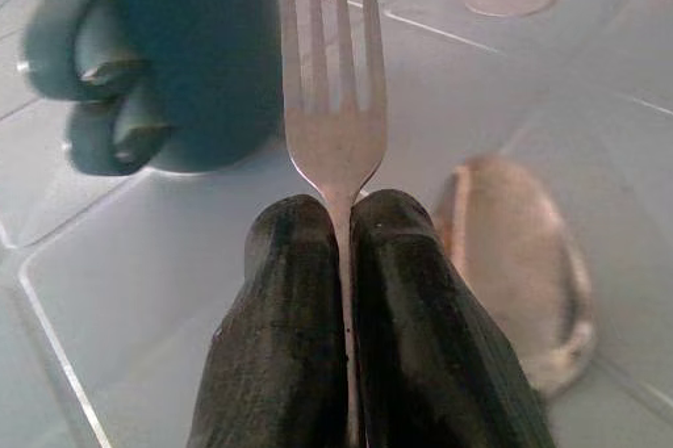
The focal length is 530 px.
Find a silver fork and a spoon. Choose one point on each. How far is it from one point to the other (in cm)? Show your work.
Silver fork: pixel (335, 143), depth ~ 11.6 cm
Spoon: pixel (519, 264), depth ~ 12.9 cm
Difference in the image plane ~ 5.4 cm
Depth difference = 12.9 - 11.6 = 1.3 cm
Distance = sqrt(difference in the image plane**2 + depth difference**2) = sqrt(5.4**2 + 1.3**2) = 5.6 cm
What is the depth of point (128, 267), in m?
0.169
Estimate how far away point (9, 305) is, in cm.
16.6
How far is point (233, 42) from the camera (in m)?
0.163
